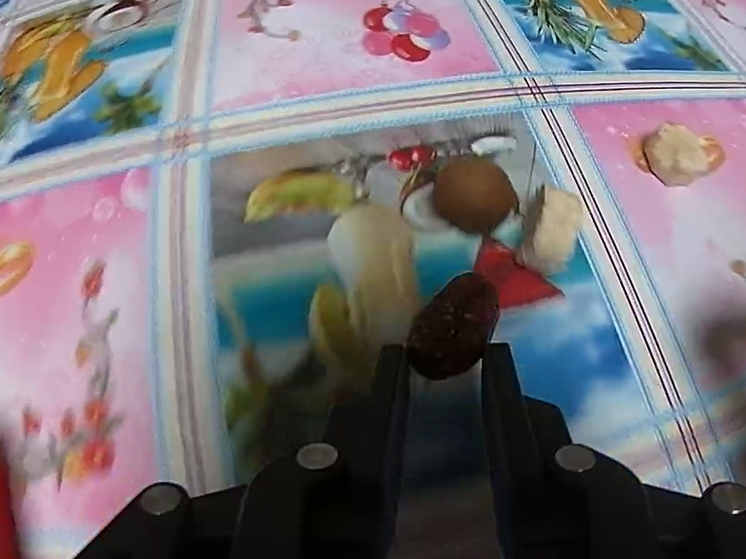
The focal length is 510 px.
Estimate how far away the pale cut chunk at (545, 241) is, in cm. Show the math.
Real size ≈ 2.6 cm
Edges: (536, 270), (564, 191)
Size in pixels = sqrt((564 - 536)^2 + (270 - 191)^2) = 84 px
Depth = focal length * real size / size in pixels = 510 * 2.6 / 84 = 15.8 cm
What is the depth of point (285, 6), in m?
0.228
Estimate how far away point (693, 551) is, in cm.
6.1
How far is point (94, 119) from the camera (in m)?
0.179
